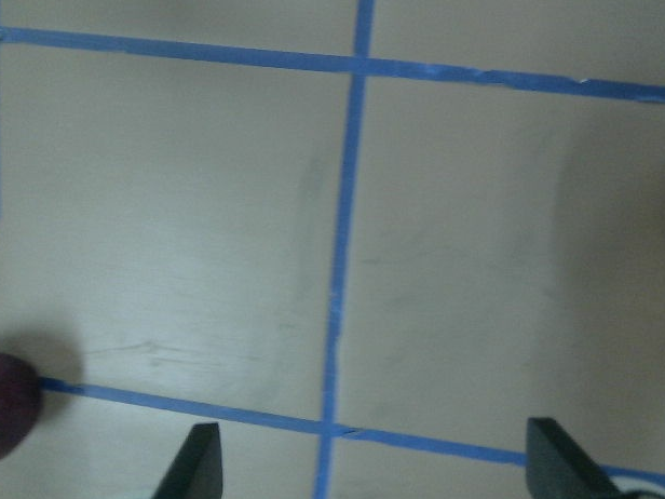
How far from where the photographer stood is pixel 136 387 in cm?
35.5

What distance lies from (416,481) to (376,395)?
66 millimetres

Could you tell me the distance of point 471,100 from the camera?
29.8cm

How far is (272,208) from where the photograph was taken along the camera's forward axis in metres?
0.323

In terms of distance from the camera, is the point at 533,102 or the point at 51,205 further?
the point at 51,205

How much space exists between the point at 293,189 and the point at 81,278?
0.530 feet

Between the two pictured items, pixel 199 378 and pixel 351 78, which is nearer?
pixel 351 78

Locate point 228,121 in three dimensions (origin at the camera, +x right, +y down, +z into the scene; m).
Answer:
(-0.066, -0.081, 0.318)

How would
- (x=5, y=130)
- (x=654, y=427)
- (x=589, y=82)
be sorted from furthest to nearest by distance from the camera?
(x=5, y=130) > (x=654, y=427) > (x=589, y=82)

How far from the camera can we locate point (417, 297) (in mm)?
320

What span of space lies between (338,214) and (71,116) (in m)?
0.187

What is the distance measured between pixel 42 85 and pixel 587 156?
1.136 ft

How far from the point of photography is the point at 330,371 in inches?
13.20

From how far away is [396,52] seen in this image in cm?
29.9

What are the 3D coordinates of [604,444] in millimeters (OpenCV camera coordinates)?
(174, 125, 321)

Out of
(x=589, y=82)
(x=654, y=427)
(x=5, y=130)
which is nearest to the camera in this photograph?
(x=589, y=82)

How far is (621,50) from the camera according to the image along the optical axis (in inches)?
11.19

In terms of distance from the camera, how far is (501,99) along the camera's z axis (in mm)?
296

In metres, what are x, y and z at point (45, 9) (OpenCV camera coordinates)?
(-0.184, -0.154, 0.321)

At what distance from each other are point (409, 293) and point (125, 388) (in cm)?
21.1

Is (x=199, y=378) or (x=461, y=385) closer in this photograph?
(x=461, y=385)

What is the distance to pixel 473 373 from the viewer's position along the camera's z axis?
324mm

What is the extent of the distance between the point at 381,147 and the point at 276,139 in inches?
2.59
